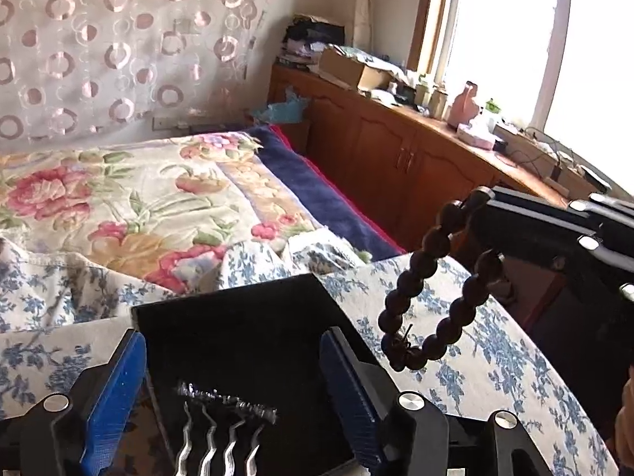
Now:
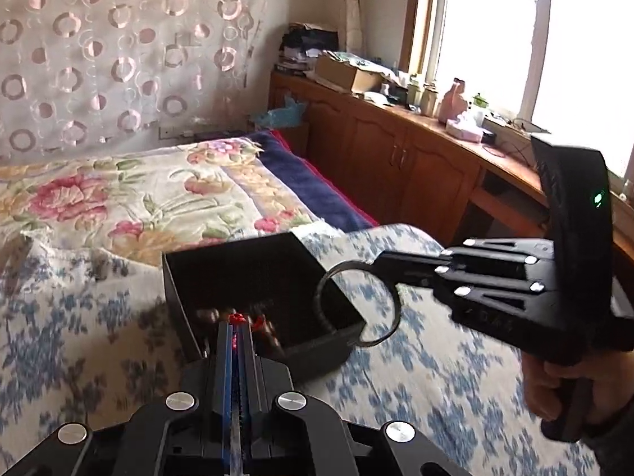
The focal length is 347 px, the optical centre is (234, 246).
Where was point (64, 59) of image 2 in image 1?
[56, 43]
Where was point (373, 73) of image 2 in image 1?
[381, 70]
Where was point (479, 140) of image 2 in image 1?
[491, 148]
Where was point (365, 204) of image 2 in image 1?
[370, 209]
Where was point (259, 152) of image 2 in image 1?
[257, 148]
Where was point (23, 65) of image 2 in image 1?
[13, 48]
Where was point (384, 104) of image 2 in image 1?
[391, 103]
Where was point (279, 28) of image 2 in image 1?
[284, 19]
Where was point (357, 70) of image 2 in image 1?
[364, 67]
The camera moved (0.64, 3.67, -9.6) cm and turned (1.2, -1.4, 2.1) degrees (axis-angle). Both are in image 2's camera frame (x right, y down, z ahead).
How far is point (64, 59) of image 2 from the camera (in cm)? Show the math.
Match in image 1: (56, 43)
Lens distortion: too large to triangulate
Depth ~ 151.7 cm
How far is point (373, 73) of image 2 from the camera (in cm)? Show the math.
Match in image 1: (381, 70)
Lens distortion: too large to triangulate
Depth ~ 153.1 cm
